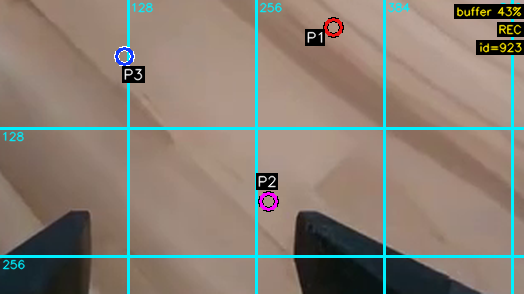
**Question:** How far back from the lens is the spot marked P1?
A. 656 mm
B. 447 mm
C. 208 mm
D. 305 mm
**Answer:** B

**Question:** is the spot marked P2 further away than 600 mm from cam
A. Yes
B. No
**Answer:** B

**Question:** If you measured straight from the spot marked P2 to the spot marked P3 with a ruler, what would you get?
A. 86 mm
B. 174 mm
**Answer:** B

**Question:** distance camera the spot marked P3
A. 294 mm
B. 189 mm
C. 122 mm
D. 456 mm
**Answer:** D

